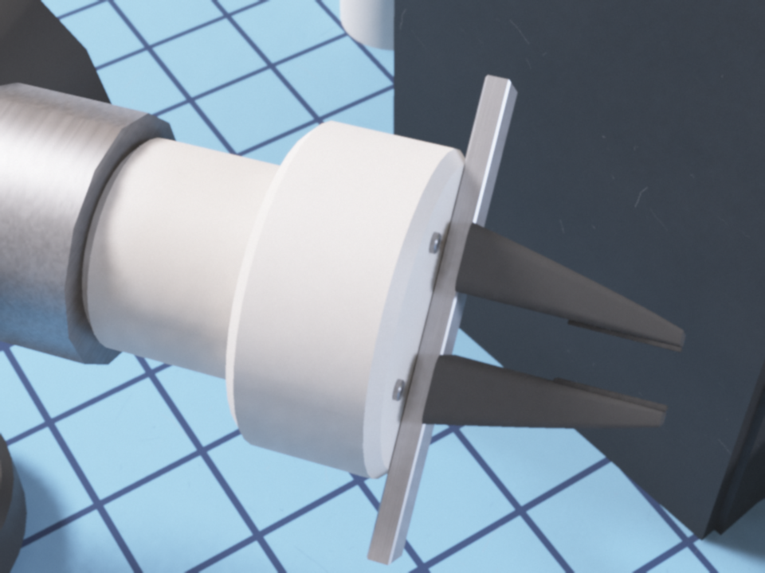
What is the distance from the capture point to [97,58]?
779 millimetres

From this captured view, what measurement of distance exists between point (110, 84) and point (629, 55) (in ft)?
1.240

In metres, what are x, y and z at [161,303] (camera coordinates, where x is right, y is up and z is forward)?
(-0.051, -0.004, 0.332)

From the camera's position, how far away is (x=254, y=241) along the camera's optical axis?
0.313 meters

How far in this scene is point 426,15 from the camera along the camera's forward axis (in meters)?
0.545

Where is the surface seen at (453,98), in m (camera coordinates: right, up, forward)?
(0.028, 0.074, 0.561)

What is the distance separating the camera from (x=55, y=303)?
33.5 centimetres

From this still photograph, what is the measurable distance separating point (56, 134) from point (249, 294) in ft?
0.222

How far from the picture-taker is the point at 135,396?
63.8 centimetres

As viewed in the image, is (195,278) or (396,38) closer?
(195,278)

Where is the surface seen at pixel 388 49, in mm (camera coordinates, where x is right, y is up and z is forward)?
(3, 129, 782)

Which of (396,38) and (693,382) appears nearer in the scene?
(693,382)

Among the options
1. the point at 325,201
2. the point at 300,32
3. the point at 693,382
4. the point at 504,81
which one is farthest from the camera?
the point at 300,32

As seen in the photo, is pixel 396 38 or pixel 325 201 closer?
pixel 325 201

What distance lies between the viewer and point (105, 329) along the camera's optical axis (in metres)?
0.343

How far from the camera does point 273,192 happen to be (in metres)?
0.316

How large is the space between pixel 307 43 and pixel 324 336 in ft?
1.642

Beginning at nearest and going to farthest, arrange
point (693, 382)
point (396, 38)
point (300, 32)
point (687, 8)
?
point (687, 8)
point (693, 382)
point (396, 38)
point (300, 32)

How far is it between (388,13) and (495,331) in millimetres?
213

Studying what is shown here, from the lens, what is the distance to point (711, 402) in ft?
1.747

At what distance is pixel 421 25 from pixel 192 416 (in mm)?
203

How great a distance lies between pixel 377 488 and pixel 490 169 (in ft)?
0.968

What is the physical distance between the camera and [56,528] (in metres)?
0.596
